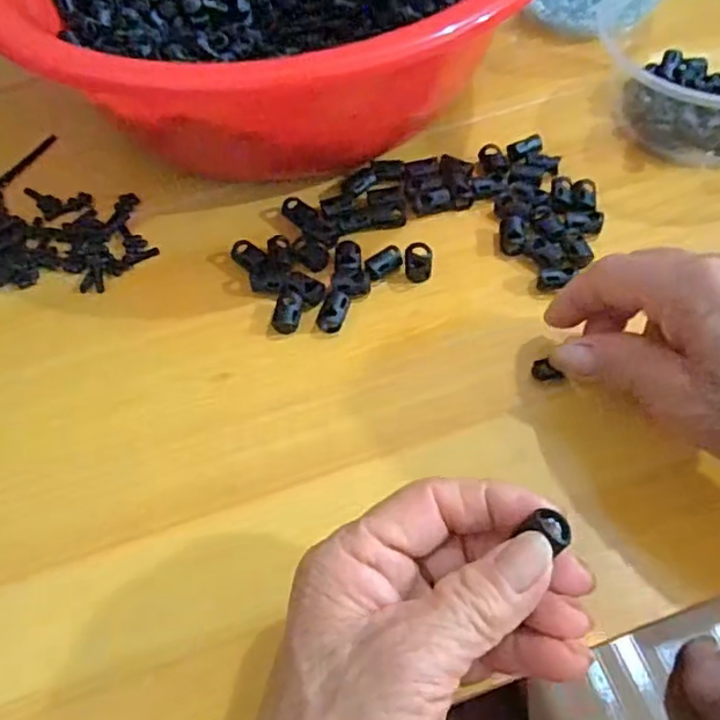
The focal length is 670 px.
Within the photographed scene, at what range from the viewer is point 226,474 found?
29.4 cm

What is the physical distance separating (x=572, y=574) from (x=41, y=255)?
0.32 meters

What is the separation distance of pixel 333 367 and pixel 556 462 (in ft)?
0.36

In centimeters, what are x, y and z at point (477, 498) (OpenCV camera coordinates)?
(3.9, 4.6, 22.3)

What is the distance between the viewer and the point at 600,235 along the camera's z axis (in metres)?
0.36

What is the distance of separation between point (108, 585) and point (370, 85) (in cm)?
27.2

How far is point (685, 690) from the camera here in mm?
651

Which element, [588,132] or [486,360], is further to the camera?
[588,132]

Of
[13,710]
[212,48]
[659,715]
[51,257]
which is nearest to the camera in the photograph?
[13,710]

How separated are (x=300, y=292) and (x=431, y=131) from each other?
0.14 meters

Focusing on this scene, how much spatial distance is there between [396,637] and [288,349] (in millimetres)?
169

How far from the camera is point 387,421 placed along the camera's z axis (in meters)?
0.31

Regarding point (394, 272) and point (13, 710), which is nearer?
point (13, 710)

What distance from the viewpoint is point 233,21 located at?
0.45 m

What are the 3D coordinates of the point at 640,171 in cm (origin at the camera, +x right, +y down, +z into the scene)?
(16.0, -10.7, 38.3)

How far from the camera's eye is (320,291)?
0.35m

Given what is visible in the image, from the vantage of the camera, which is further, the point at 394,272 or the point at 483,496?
the point at 394,272

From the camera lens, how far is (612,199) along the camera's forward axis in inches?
14.66

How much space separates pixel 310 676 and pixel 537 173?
11.63 inches

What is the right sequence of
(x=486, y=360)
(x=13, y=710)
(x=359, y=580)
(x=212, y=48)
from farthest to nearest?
(x=212, y=48)
(x=486, y=360)
(x=13, y=710)
(x=359, y=580)

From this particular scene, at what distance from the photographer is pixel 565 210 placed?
0.36 meters

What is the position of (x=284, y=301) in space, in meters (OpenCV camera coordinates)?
(-0.039, -0.030, 0.343)

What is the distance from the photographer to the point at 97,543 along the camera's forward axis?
286 mm
